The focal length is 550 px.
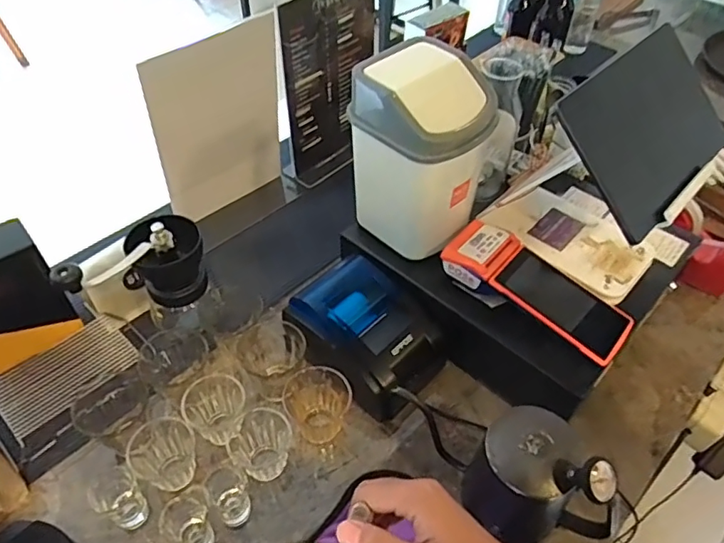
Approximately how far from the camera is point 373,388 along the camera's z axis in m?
0.624

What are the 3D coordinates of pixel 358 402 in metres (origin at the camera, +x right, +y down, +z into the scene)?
(-0.004, 0.157, 0.657)

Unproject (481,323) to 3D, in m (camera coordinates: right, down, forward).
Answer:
(0.140, 0.061, 0.640)

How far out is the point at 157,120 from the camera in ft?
2.312

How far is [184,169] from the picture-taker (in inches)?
30.61

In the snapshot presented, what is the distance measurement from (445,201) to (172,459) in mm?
429

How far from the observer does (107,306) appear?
715 mm

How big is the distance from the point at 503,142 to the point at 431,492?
499 millimetres

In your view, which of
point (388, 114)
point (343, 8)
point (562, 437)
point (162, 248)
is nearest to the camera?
point (562, 437)

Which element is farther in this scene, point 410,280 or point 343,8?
point 343,8

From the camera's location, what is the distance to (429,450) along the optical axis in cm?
63.0

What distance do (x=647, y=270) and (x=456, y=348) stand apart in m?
0.260

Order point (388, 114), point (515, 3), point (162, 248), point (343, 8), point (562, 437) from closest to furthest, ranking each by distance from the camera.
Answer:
1. point (562, 437)
2. point (388, 114)
3. point (162, 248)
4. point (343, 8)
5. point (515, 3)

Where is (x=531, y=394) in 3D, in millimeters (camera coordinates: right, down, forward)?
(199, 144, 641)

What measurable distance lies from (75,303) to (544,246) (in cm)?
62.4

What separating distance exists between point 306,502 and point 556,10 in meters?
1.034

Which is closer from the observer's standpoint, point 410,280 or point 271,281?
point 410,280

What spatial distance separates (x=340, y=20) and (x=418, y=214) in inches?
15.11

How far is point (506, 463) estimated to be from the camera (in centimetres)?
49.4

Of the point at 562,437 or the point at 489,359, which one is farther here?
the point at 489,359

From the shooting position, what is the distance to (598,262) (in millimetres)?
668

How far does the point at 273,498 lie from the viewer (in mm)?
617

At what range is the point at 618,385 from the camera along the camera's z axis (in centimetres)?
69.6
